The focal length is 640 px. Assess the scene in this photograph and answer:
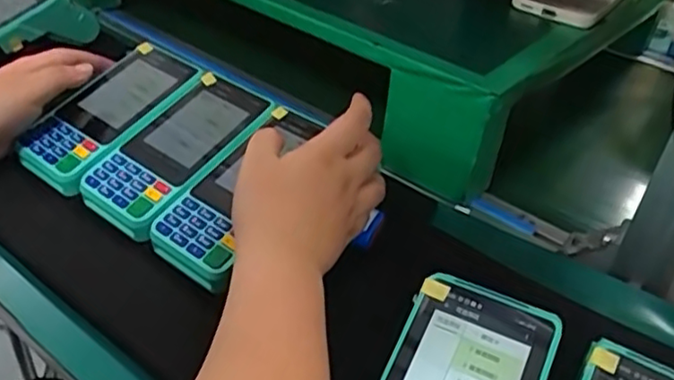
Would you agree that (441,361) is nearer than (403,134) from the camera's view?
Yes

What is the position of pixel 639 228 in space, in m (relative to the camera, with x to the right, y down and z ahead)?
(0.208, 0.026, 0.443)

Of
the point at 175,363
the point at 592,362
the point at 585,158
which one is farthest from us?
the point at 585,158

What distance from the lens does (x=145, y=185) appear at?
17.90 inches

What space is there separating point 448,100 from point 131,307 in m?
0.27

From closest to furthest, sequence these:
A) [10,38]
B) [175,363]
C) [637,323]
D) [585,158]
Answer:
[175,363]
[637,323]
[10,38]
[585,158]

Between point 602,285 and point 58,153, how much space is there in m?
0.41

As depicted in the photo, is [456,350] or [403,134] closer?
[456,350]

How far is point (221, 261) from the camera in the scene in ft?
1.33

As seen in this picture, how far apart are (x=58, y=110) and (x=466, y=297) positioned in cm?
35.6

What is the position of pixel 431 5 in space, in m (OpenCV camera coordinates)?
(0.099, -0.193, 0.674)

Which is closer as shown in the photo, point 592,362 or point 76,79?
point 592,362

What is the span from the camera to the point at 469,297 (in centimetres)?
35.1

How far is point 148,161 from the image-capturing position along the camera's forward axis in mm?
468

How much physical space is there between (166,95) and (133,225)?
0.13 meters

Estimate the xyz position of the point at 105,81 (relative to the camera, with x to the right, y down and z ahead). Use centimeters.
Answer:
(-19.1, -9.0, 53.1)

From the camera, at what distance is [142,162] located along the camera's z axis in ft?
1.53

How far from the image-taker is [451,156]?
0.52 meters

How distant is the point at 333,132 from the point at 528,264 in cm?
18.0

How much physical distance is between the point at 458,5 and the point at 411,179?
0.22 meters

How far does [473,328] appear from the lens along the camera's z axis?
0.34 metres

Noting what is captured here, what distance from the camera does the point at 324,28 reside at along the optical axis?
548mm

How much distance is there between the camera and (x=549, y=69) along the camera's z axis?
1.851 feet
